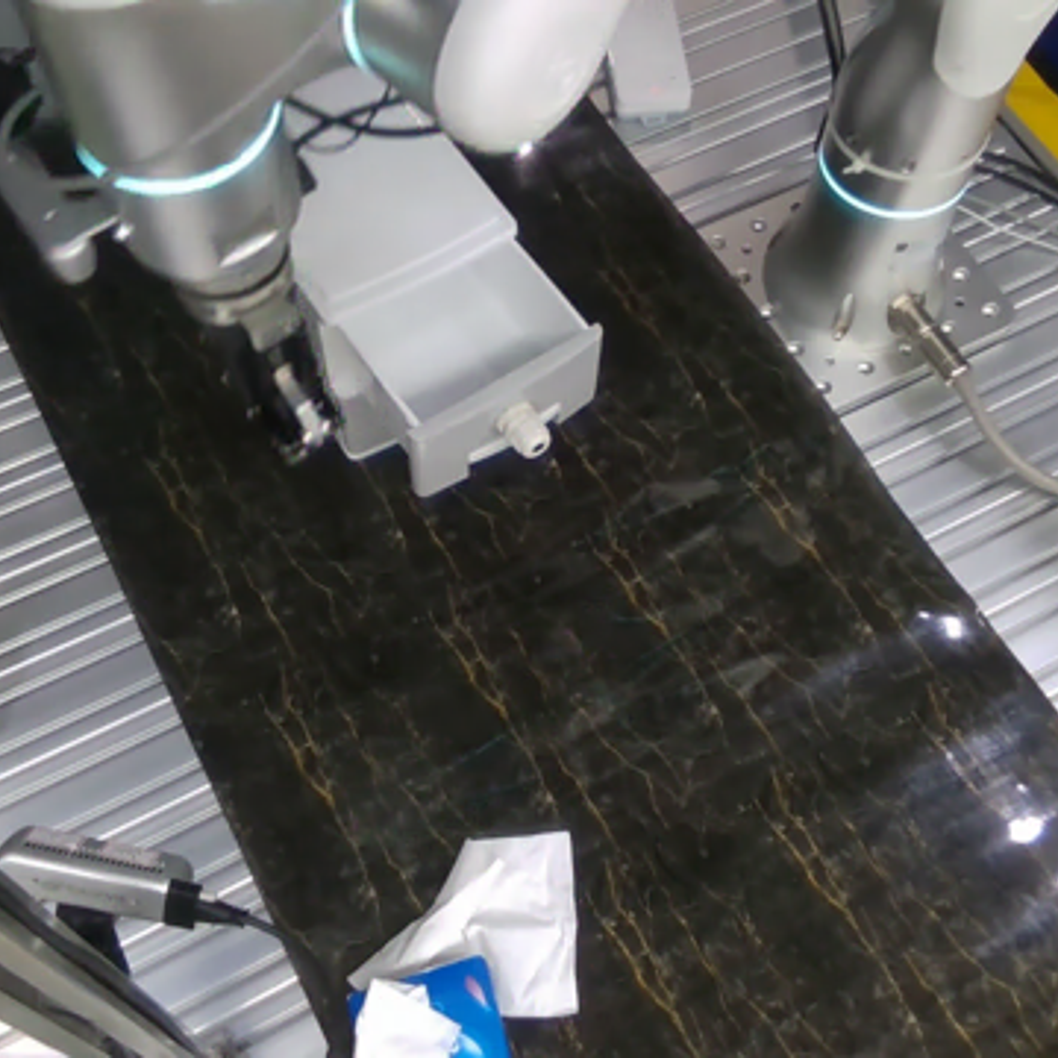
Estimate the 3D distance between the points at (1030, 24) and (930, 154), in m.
0.121
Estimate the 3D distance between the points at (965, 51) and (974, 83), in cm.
4.3
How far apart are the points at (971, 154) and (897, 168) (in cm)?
5.7
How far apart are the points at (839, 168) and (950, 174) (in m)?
0.087
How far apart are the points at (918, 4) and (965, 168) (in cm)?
17.0
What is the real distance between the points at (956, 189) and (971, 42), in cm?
17.4
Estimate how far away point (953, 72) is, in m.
0.942
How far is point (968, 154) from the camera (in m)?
1.030
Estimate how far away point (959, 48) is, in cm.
91.6
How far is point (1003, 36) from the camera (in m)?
0.913
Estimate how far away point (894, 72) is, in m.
0.973
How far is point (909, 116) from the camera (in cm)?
99.0
